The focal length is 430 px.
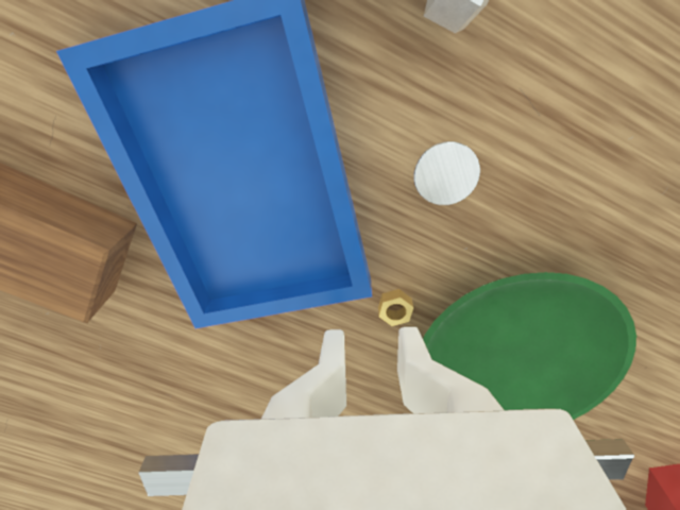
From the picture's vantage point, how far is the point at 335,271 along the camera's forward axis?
0.174 metres

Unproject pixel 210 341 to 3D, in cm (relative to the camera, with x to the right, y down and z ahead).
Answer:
(-5.9, 4.0, 19.8)

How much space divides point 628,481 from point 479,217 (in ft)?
0.627

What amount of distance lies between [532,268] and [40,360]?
22.8cm

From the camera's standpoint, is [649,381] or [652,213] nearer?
[652,213]

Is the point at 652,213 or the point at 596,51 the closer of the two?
the point at 596,51

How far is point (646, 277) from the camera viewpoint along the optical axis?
0.176 m

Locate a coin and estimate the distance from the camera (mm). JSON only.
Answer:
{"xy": [446, 172], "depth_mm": 154}

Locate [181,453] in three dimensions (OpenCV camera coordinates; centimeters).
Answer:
(-8.7, 10.9, 23.7)

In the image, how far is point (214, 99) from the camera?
143 millimetres

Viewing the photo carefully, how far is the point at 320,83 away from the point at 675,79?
0.376 feet

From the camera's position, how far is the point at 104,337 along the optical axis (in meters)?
0.198

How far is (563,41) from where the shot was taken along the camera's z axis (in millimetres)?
135

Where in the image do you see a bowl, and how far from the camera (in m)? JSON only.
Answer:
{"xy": [538, 341], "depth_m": 0.188}

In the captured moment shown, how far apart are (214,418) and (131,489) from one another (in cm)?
8.5

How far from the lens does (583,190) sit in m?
0.158

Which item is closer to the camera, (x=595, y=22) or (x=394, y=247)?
(x=595, y=22)

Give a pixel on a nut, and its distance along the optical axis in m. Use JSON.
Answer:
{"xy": [395, 315], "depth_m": 0.184}

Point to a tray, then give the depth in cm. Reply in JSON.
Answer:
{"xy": [228, 157], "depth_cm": 15.3}

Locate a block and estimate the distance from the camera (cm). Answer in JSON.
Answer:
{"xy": [58, 247], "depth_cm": 14.7}

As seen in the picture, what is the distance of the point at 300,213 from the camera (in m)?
0.162

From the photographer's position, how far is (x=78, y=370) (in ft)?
0.684
